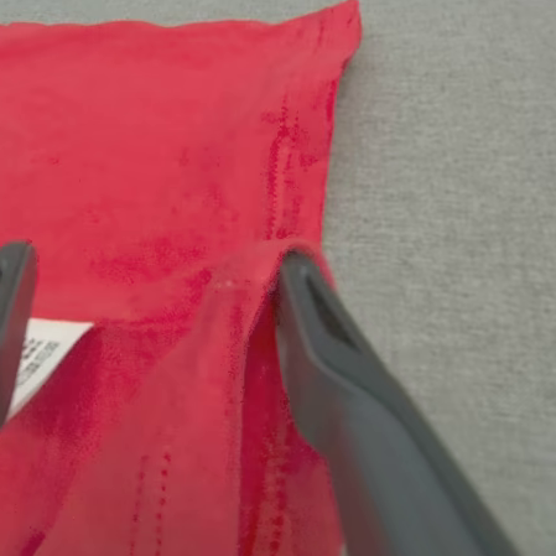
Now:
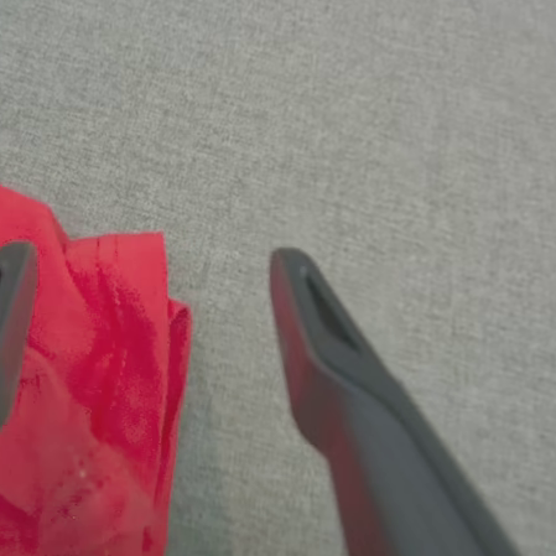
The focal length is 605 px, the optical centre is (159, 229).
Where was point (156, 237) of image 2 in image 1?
hidden
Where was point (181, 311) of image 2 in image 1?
hidden
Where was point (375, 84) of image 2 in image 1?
[519, 143]
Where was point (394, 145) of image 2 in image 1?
out of view
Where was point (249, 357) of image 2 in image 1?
[474, 445]
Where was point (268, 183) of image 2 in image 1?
[437, 259]
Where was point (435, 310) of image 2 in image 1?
out of view
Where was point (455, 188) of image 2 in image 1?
out of view
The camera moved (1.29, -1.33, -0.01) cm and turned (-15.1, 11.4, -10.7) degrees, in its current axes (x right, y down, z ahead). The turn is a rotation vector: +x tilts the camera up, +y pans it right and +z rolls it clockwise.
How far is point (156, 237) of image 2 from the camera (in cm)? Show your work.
Match in image 1: hidden, so can't triangulate
Depth ≈ 16.0 cm
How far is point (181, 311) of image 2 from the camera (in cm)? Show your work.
Match in image 1: hidden, so can't triangulate
Depth ≈ 15.7 cm
